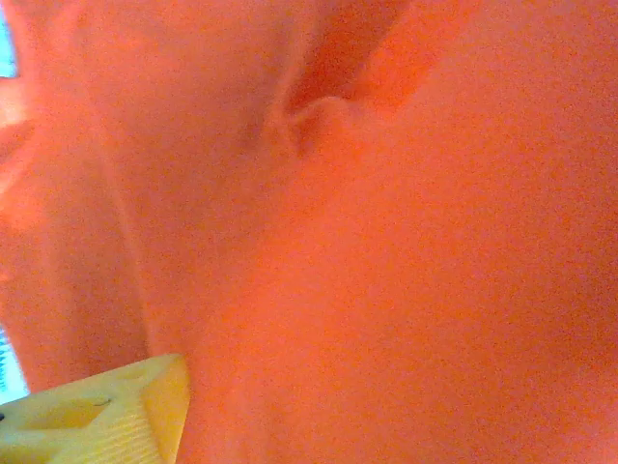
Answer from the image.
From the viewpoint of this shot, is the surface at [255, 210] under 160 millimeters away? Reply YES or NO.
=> NO
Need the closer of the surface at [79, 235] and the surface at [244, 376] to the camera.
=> the surface at [244, 376]
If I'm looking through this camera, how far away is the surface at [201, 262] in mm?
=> 240 millimeters
